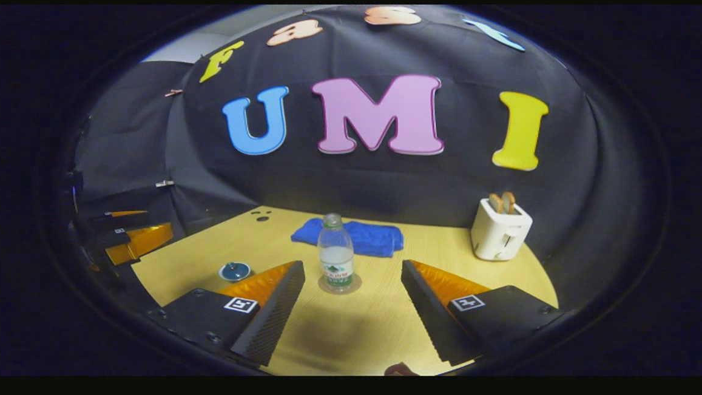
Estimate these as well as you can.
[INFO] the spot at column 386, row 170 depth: 56.4 cm
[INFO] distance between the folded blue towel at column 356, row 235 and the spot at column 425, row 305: 47.9 cm
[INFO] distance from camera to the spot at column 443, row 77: 36.3 cm
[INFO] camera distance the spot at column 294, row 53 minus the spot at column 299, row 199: -30.7 cm
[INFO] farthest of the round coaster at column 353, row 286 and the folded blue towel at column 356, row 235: the folded blue towel
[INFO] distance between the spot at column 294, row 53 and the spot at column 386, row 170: 52.4 cm
